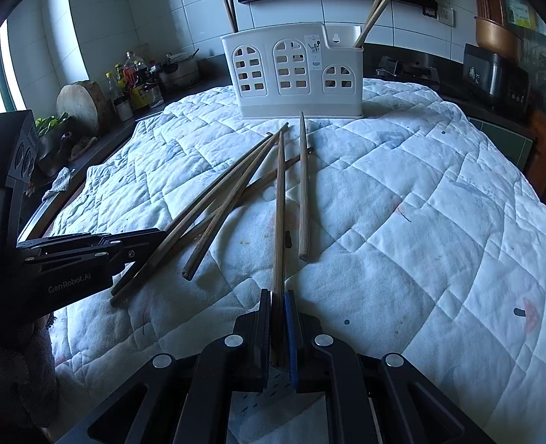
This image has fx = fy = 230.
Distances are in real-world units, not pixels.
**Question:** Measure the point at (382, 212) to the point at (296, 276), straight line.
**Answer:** 3.3 inches

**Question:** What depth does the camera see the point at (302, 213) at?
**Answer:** 6.5 inches

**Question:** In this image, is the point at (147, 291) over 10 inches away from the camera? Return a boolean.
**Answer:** false

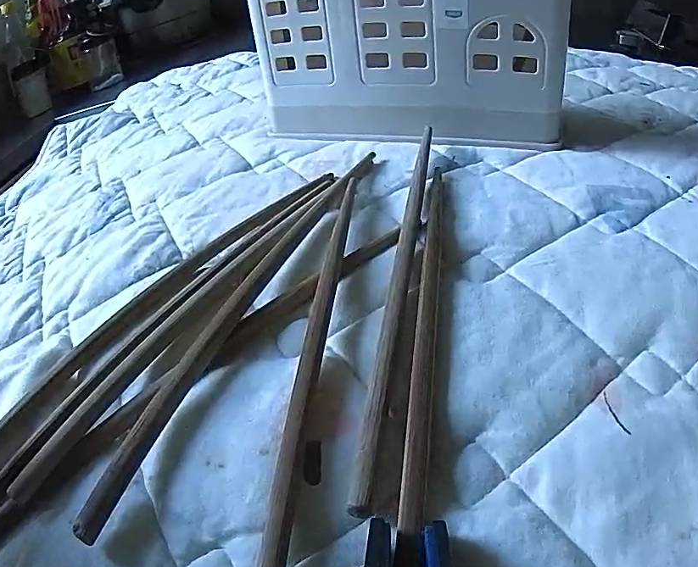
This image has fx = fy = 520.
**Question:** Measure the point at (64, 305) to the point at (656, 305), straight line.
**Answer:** 10.4 inches

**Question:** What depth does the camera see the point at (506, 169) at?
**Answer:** 10.9 inches

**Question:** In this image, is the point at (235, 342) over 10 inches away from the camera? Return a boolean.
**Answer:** false

